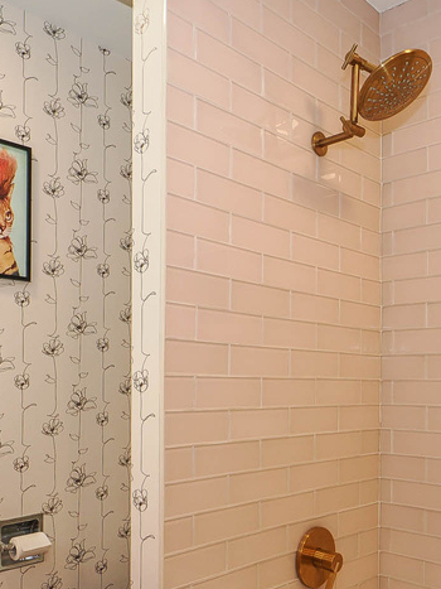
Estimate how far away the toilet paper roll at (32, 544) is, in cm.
217.2
